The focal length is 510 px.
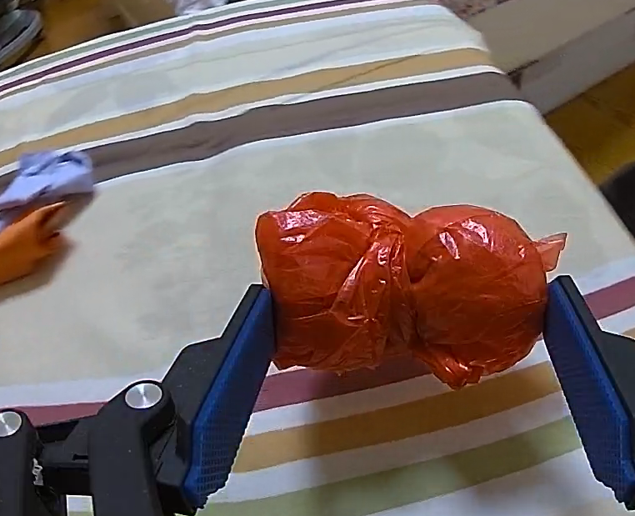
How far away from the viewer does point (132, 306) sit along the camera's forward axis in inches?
7.71

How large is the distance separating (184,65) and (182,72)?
1.1 cm

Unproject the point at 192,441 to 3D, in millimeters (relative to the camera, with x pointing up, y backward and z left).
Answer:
(-30, -79, 21)

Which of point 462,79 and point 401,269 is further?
point 462,79

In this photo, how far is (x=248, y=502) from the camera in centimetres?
14.4

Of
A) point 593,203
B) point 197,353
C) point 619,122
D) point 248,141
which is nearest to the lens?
point 197,353

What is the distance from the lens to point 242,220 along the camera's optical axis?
0.218m

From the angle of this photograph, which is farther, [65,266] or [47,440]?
[65,266]

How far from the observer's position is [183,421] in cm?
8.2

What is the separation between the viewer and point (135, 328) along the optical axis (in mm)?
189

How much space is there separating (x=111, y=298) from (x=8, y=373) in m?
0.058

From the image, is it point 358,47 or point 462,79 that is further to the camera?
point 358,47

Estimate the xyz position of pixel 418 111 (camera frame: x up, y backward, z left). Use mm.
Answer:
(75, -250, -51)

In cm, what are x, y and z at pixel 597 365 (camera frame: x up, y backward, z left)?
(-2.1, -8.2, -4.9)

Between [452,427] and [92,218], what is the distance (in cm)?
18.3

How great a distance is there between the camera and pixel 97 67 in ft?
1.111

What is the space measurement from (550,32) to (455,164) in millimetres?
905

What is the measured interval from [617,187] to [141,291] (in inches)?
11.37

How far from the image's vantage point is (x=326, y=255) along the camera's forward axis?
0.395ft

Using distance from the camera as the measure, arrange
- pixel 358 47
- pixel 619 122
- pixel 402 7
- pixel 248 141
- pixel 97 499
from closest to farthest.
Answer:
1. pixel 97 499
2. pixel 248 141
3. pixel 358 47
4. pixel 402 7
5. pixel 619 122

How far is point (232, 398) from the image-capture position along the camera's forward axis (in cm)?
9.5

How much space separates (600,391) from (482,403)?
3.07 inches

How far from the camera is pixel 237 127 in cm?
25.9
